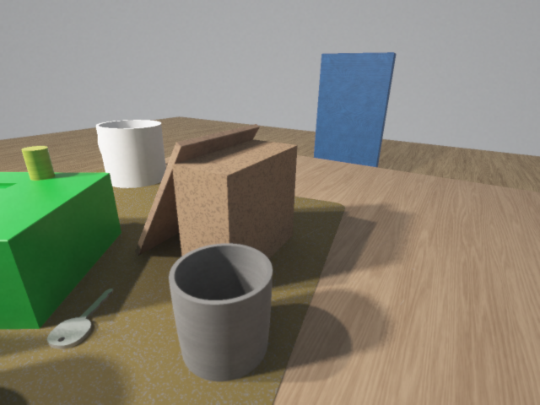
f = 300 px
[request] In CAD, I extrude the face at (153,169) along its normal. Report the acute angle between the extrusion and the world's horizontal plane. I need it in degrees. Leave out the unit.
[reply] 1
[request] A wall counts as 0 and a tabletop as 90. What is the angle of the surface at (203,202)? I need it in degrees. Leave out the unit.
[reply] 0
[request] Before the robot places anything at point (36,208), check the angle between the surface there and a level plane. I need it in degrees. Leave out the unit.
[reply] 0
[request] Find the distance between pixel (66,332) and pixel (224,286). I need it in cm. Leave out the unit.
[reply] 10.8
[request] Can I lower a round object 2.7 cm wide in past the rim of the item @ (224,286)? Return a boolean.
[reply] true
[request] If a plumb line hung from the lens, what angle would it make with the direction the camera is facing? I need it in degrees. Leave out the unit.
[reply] 67
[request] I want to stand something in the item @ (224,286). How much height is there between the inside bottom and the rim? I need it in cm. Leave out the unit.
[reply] 4.9
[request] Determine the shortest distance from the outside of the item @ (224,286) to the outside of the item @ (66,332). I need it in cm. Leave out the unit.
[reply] 6.5
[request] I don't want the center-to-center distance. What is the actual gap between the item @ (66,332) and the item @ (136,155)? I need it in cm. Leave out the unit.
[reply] 25.6
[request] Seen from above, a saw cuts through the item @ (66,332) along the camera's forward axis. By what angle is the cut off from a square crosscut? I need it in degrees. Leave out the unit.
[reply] 82
